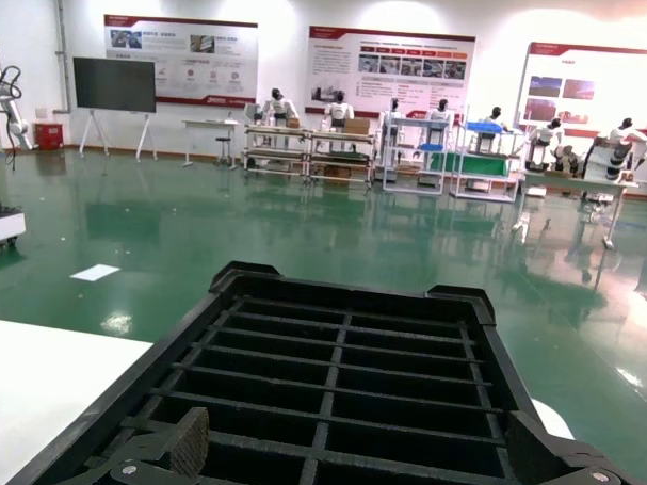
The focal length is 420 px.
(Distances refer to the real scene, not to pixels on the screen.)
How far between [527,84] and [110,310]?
231.01 inches

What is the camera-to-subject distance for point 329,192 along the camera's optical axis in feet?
17.91

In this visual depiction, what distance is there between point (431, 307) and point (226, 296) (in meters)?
0.25

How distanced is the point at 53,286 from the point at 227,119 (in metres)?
4.64

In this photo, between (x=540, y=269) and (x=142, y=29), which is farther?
(x=142, y=29)

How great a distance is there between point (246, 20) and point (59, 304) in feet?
17.61

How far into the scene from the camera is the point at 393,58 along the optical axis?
5978 mm

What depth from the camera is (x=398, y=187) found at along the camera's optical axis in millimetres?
5871

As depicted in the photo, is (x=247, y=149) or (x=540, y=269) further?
(x=247, y=149)

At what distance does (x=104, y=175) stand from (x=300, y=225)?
308.2 centimetres

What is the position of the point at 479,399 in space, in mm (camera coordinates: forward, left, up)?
(382, -144, -145)

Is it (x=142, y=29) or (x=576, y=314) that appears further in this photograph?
(x=142, y=29)

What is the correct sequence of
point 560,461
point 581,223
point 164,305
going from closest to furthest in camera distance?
point 560,461 → point 164,305 → point 581,223

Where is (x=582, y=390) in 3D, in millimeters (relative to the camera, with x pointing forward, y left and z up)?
(1845, -1169, -669)

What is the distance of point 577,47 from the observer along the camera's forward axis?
216.98 inches

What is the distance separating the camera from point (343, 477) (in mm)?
294

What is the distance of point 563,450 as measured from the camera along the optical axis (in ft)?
0.39

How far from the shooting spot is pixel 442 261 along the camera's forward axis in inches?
130.36

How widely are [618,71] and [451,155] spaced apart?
2.51 m

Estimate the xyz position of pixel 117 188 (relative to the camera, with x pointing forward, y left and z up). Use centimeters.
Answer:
(488.2, 239.5, 63.4)

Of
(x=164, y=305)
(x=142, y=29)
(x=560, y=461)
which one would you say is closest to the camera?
(x=560, y=461)

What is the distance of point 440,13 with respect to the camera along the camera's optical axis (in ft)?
18.91

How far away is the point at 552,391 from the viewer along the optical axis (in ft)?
5.99
